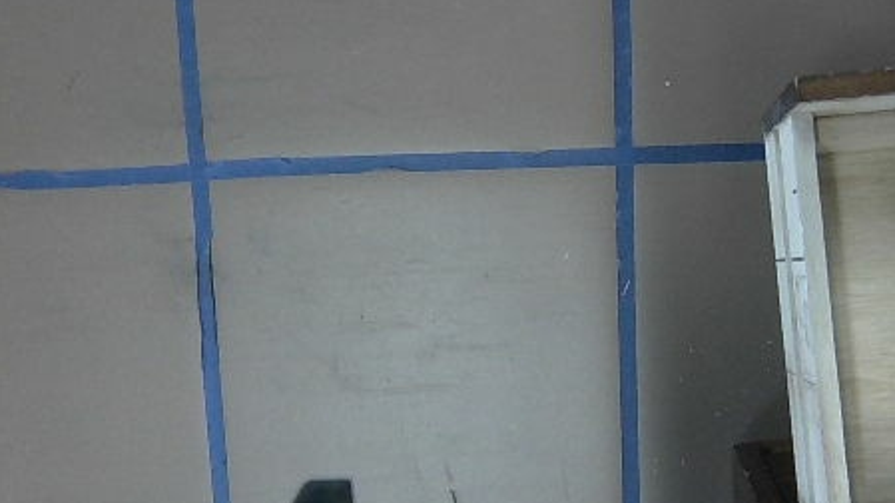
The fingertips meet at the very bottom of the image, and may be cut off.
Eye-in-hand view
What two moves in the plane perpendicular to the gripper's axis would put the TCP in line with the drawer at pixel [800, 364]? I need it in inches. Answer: It's 3.0 in to the right and 1.9 in down in the gripper's frame.
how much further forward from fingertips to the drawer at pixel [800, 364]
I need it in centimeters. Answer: Close to 21.3 cm.
